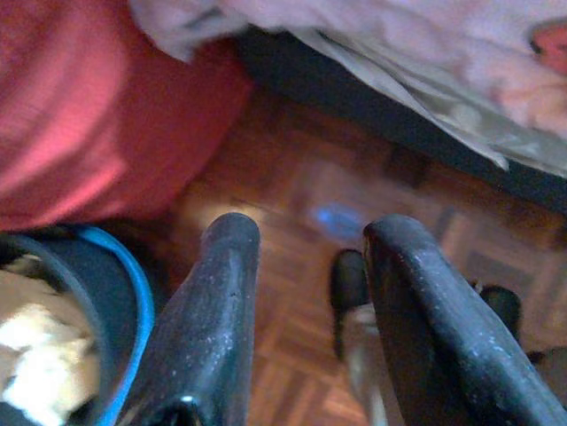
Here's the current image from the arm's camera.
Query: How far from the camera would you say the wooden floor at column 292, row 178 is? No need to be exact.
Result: Its depth is about 0.67 m.
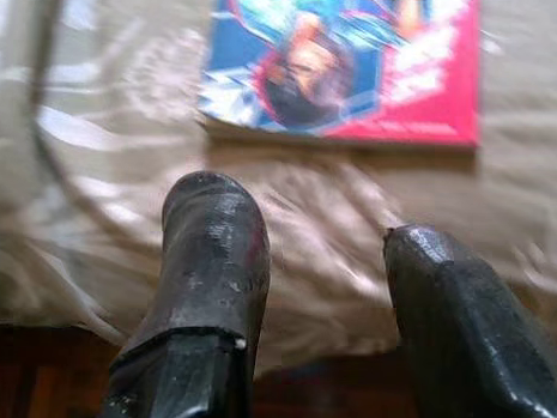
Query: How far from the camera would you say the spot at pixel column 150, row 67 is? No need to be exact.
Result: Its depth is about 0.29 m.
